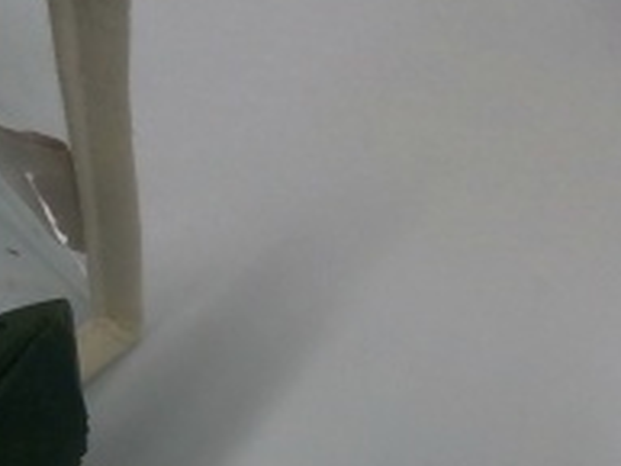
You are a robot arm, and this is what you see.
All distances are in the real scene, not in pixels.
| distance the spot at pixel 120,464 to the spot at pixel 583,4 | 30 cm |
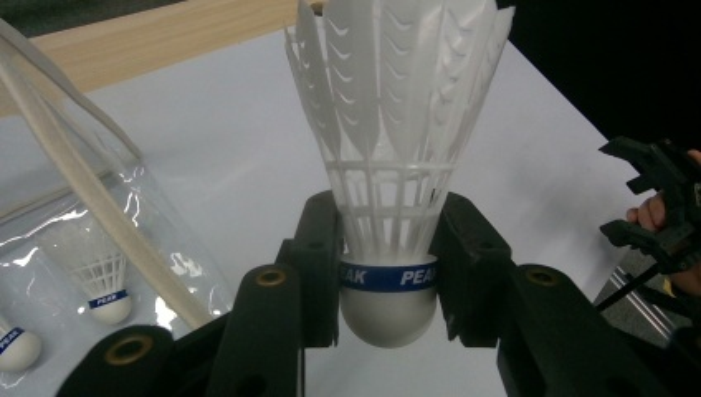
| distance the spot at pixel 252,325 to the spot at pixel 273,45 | 44 cm |
